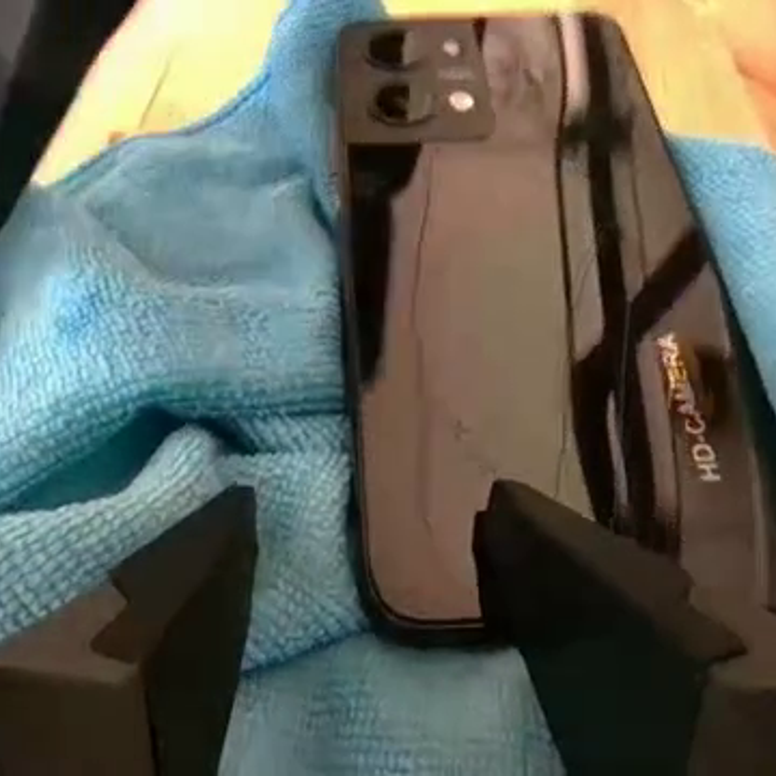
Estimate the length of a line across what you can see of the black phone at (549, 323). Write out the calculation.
Actual size ≈ 7.3 cm
Edges: (343, 338), (734, 310)
Size in the image = √((734 − 343)² + (338 − 310)²) = 392 px
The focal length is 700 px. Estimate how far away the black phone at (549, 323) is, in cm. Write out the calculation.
Depth = focal length × actual size ÷ size in the image = 700 × 7.3 ÷ 392 = 13.0 cm
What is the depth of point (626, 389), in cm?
12.2
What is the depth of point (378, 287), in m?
0.132
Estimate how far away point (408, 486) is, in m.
0.115
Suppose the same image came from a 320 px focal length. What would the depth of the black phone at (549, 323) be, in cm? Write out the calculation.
Depth = focal length × actual size ÷ size in the image = 320 × 7.3 ÷ 392 = 6.0 cm
